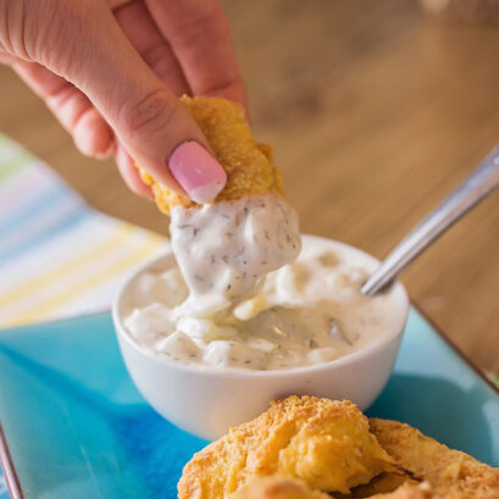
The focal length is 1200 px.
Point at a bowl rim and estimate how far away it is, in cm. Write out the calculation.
Location: (271, 372)
Opposite edges: (115, 331), (405, 323)
Size in pixels = sqrt((405 - 115)^2 + (331 - 323)^2) = 290 px
Actual size: about 8.5 cm
Depth = focal length * actual size / size in pixels = 1200 * 8.5 / 290 = 35.2 cm
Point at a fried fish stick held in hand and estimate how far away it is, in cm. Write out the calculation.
Location: (228, 154)
Opposite edges: (164, 212), (250, 131)
Size in pixels = sqrt((250 - 164)^2 + (212 - 131)^2) = 118 px
Actual size: about 3.5 cm
Depth = focal length * actual size / size in pixels = 1200 * 3.5 / 118 = 35.6 cm
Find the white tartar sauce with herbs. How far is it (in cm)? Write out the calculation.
Location: (255, 298)
Opposite edges: (128, 293), (394, 303)
Size in pixels = sqrt((394 - 128)^2 + (303 - 293)^2) = 266 px
Actual size: about 7.9 cm
Depth = focal length * actual size / size in pixels = 1200 * 7.9 / 266 = 35.6 cm
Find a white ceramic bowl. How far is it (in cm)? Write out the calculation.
Location: (249, 387)
Opposite edges: (134, 382), (395, 358)
Size in pixels = sqrt((395 - 134)^2 + (382 - 358)^2) = 262 px
Actual size: about 7.4 cm
Depth = focal length * actual size / size in pixels = 1200 * 7.4 / 262 = 33.9 cm
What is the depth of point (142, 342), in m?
0.35
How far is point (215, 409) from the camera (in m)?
0.34
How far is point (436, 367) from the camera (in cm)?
38.3
